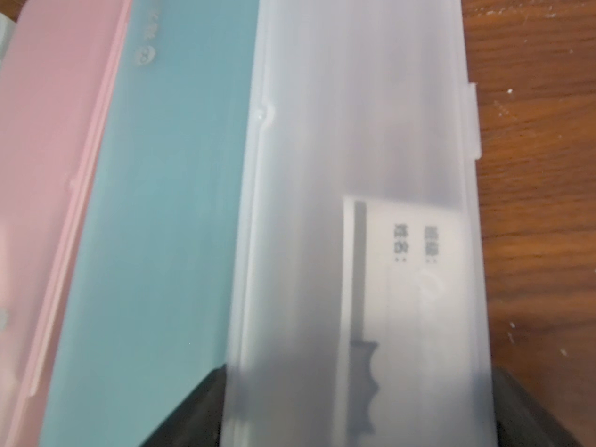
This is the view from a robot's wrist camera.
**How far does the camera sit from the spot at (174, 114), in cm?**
14.4 cm.

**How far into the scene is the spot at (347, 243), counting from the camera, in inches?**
Estimated at 3.8 in.

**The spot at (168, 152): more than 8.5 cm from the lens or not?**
Yes

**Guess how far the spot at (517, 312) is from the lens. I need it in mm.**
It's about 98 mm away.

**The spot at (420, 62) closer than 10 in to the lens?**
Yes

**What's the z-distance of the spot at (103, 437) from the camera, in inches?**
Roughly 4.7 in.

